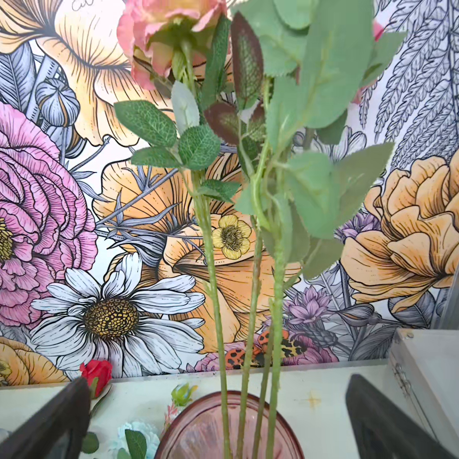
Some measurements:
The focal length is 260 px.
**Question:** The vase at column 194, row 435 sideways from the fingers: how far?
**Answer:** 1.7 centimetres to the left

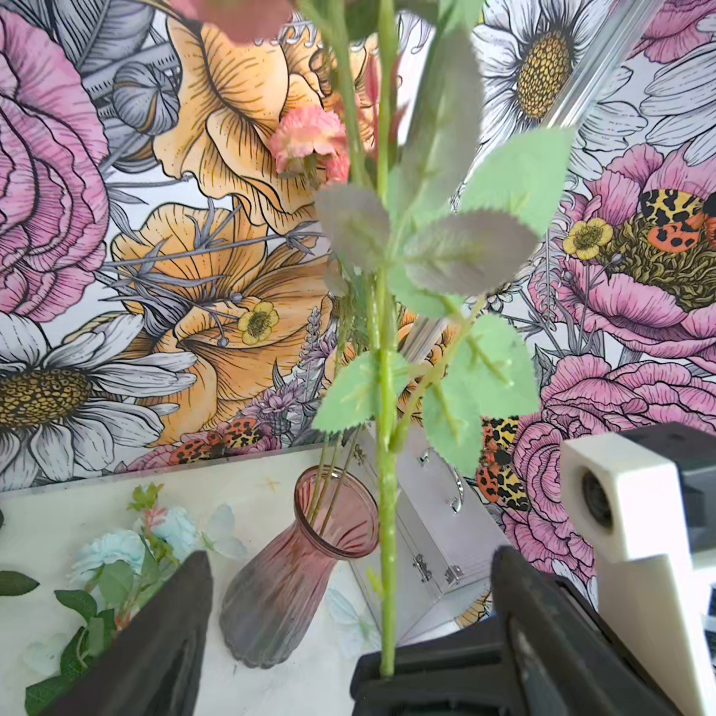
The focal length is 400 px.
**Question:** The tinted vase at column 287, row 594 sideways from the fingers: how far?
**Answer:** 7.2 centimetres to the left

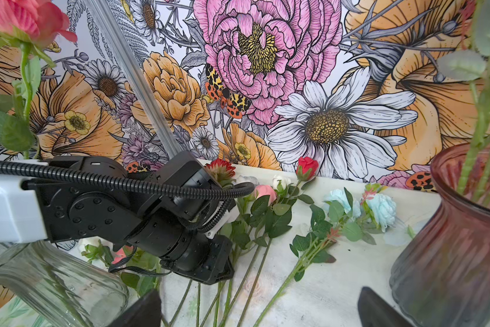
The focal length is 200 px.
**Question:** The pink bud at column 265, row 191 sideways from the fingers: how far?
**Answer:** 1.4 centimetres to the right

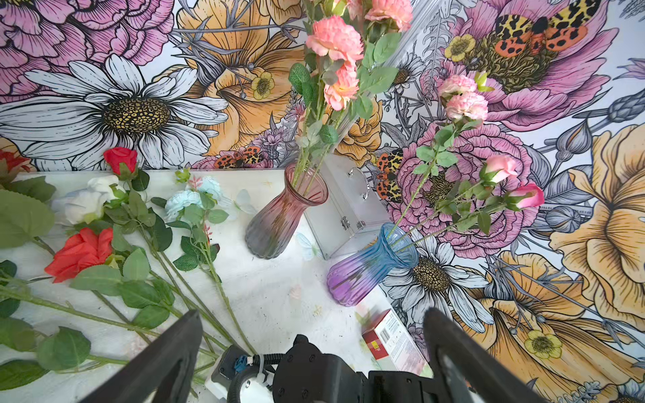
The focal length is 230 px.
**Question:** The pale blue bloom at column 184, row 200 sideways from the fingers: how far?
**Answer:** 26.1 centimetres to the left

